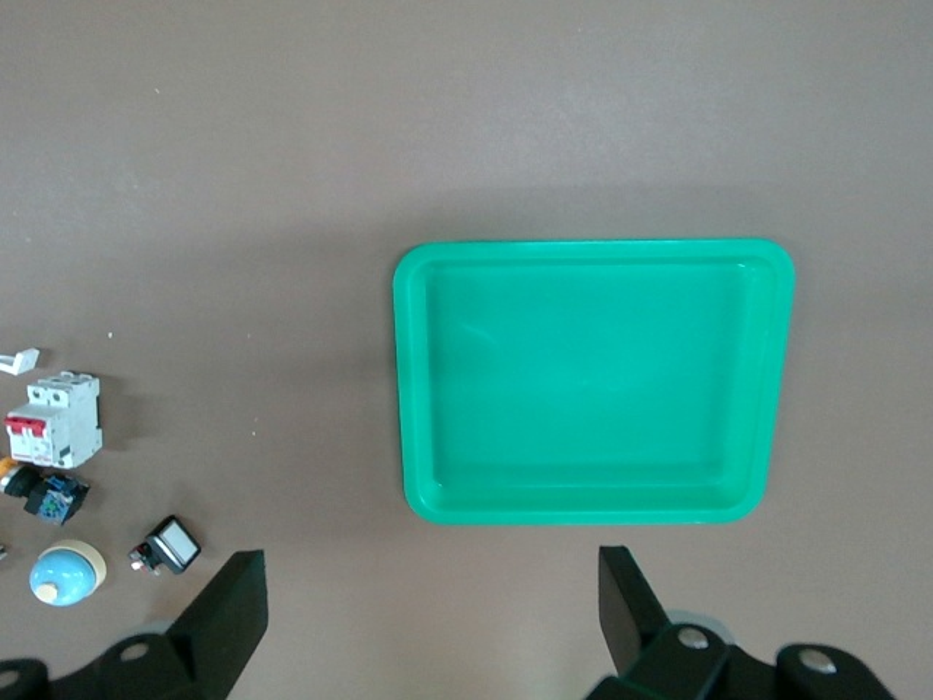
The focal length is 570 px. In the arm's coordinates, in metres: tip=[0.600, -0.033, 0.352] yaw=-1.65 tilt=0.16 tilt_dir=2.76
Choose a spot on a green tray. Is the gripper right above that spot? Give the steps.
Green tray: at (591, 382)
Spot straight below the gripper: (472, 313)
Offset right in the picture ≈ 0.108 m
Offset up in the picture ≈ -0.066 m
Picture right, in the arm's axes = (cos(yaw), sin(yaw)) = (cos(-1.65), sin(-1.65)) = (-0.079, -0.997)
Picture up, in the arm's axes = (-sin(yaw), cos(yaw)) = (0.997, -0.079)
Move = offset right · picture right + offset up · picture up = 0.108 · (-0.079, -0.997) + (-0.066) · (0.997, -0.079) = (-0.074, -0.102) m
Target = tip + move = (0.600, -0.033) + (-0.074, -0.102) = (0.526, -0.135) m
Length of the move = √((-0.074)² + (-0.102)²) = 0.126 m
Lined up (within 0.02 m)? 0.126 ≥ 0.02, so no
